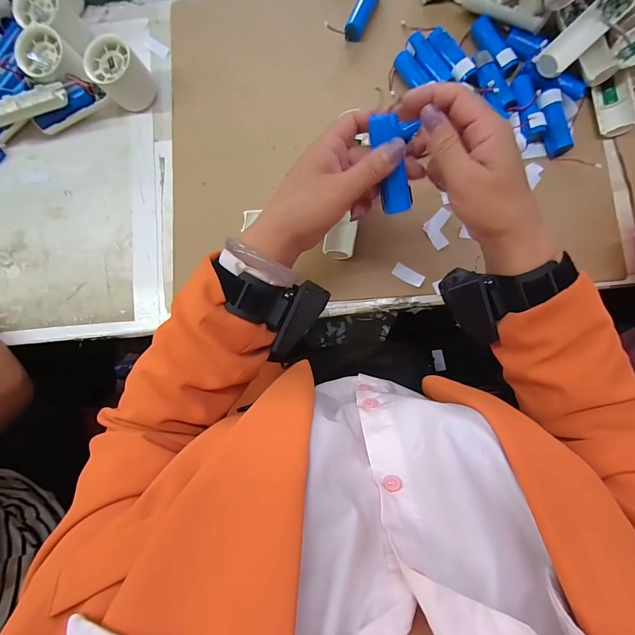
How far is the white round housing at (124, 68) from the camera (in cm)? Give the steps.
Endpoints: (89, 43), (151, 105)
Physical size ≈ 10.6 cm
Apparent size = √((151 − 89)² + (105 − 43)²) = 88 px
Focal length ≈ 330 px
Distance from the camera = focal length × physical size / apparent size = 330 × 10.6 / 88 = 39.8 cm
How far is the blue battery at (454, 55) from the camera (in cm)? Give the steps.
Endpoints: (434, 28), (473, 84)
Physical size ≈ 8.0 cm
Apparent size = √((473 − 434)² + (84 − 28)²) = 68 px
Distance from the camera = focal length × physical size / apparent size = 330 × 8.0 / 68 = 38.8 cm
